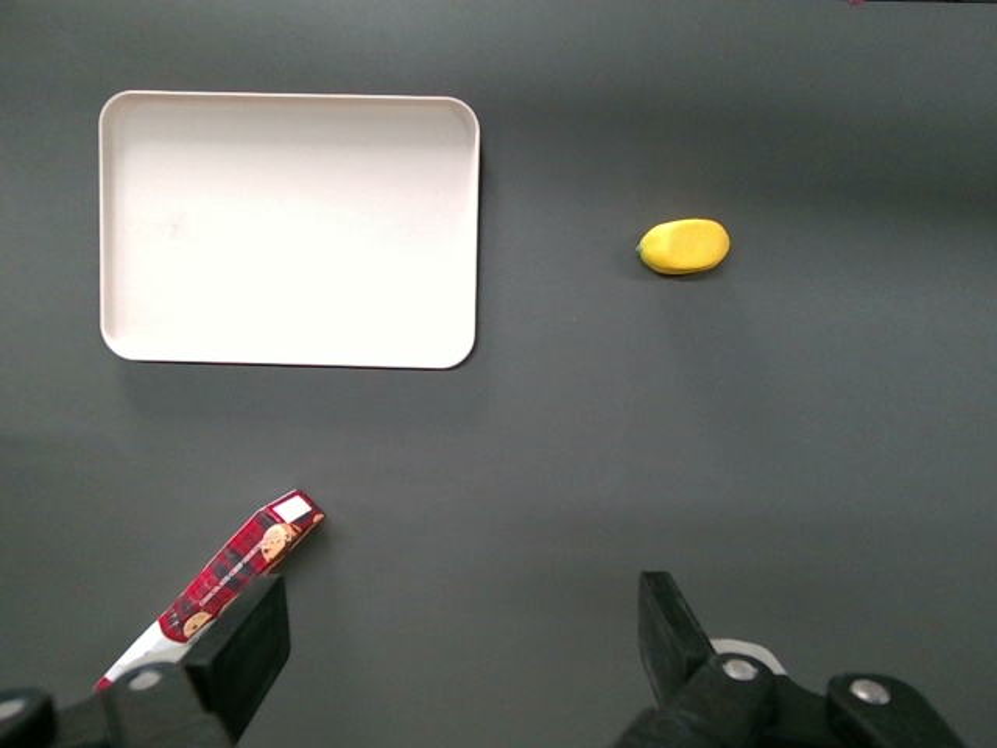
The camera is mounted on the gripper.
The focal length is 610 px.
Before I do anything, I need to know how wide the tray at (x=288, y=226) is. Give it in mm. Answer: ~376 millimetres.
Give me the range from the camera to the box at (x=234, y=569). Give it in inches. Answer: ~21.7 inches.
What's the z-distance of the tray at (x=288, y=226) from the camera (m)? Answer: ~0.613 metres.
